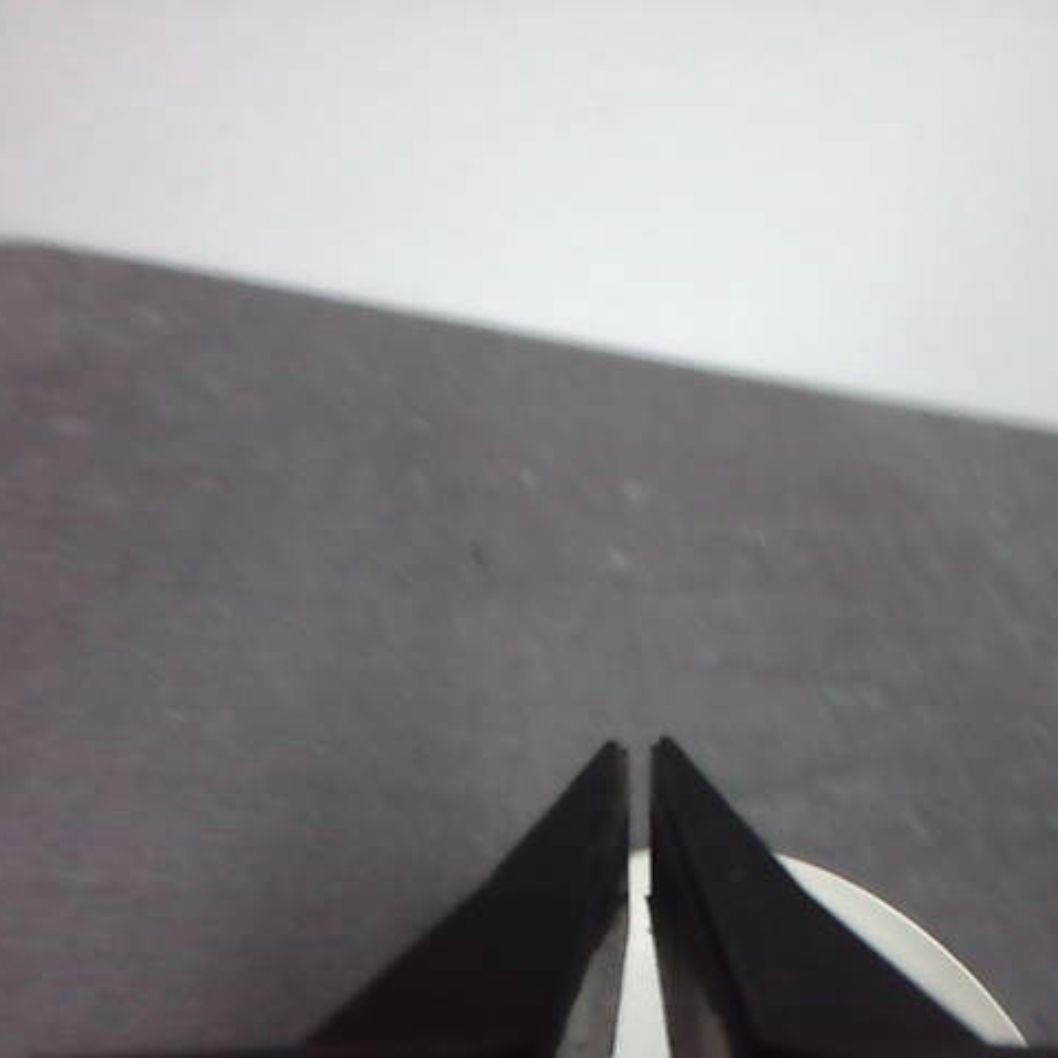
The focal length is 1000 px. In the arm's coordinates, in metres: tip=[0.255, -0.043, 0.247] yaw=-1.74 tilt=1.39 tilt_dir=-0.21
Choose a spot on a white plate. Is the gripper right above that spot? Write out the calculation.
White plate: at (904, 944)
Spot straight below the gripper: below the picture
Error right in the picture ≈ 0.151 m
Error up in the picture ≈ 0.154 m
Picture right, in the arm's axes = (cos(yaw), sin(yaw)) = (cos(-1.74), sin(-1.74)) = (-0.168, -0.986)
Picture up, in the arm's axes = (-sin(yaw), cos(yaw)) = (0.986, -0.168)
Move = error right × picture right + error up × picture up = 0.151 × (-0.168, -0.986) + 0.154 × (0.986, -0.168) = (0.126, -0.175) m
Goal = tip + move = (0.255, -0.043) + (0.126, -0.175) = (0.381, -0.218) m
Distance to move = √(0.126² + (-0.175)²) = 0.216 m
Lined up (within 0.02 m)? 0.216 ≥ 0.02, so no
